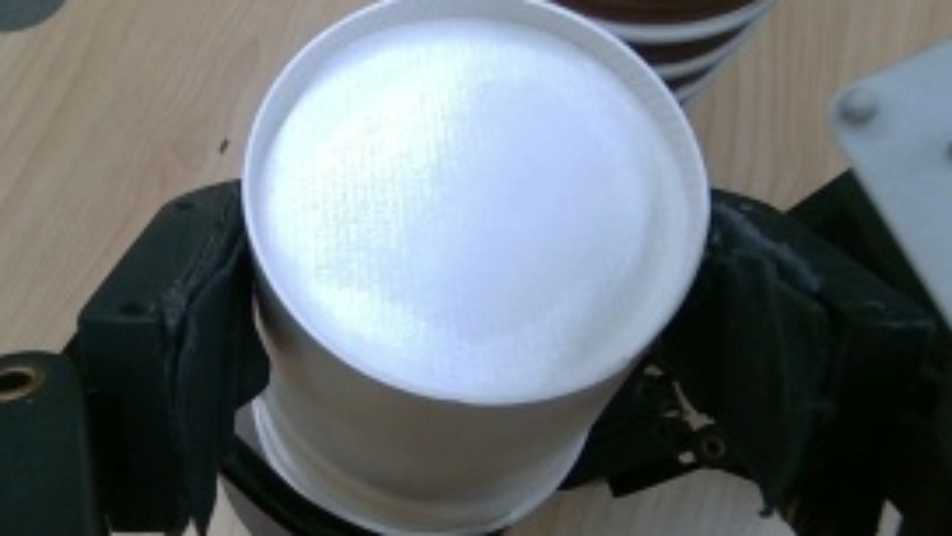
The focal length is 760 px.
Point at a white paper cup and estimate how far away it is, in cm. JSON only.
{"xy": [481, 187], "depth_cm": 9.0}
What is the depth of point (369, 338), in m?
0.083
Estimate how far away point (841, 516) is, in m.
0.077
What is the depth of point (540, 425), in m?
0.087
